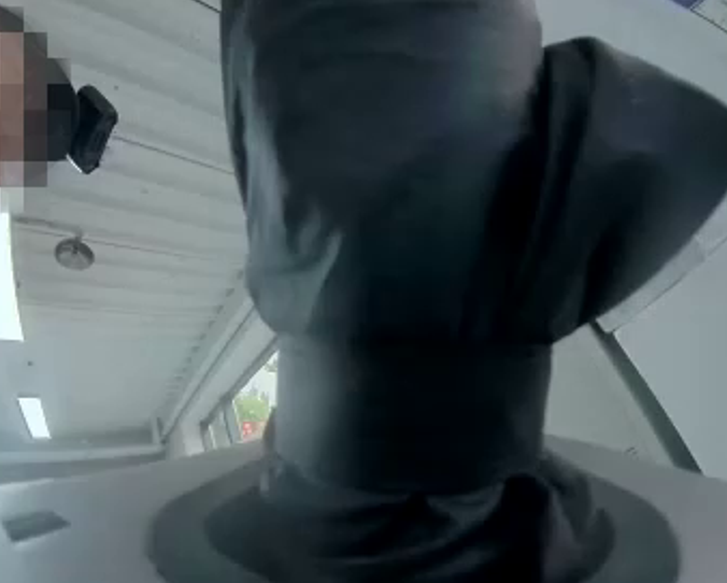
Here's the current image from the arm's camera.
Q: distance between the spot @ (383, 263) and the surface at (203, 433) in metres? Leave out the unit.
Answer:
4.810
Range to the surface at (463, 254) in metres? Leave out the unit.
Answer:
0.068
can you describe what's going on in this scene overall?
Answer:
a large, dark, wrinkled object fills the middle of the view, seen close up from a low angle. behind it is a bright indoor space with a white ridged ceiling, lights and a window with some greenery outside. part of a person with a pixelated face shows at the upper left.
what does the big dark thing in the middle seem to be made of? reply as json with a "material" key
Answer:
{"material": "fabric"}
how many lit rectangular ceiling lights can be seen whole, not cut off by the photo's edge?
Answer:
there is one lit rectangular ceiling light fully in view.
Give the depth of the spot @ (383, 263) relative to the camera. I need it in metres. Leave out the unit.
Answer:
0.069
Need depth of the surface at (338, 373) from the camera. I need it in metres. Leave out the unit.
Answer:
0.076
